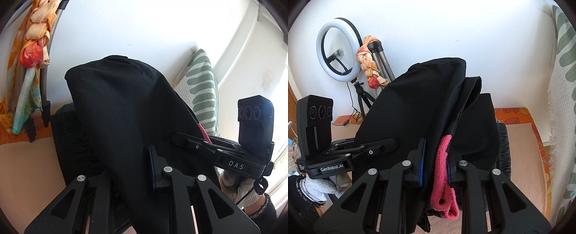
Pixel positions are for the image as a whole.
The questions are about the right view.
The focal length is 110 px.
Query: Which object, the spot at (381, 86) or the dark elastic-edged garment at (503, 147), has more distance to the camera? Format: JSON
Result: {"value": "spot at (381, 86)"}
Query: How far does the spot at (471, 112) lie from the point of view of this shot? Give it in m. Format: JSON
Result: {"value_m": 0.215}
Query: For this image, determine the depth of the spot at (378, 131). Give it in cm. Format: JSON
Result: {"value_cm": 15.0}
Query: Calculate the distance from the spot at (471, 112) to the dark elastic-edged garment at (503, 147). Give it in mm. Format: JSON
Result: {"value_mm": 96}
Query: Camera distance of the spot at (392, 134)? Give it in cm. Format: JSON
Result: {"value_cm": 14.3}
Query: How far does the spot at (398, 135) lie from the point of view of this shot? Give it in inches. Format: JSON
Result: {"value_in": 5.5}
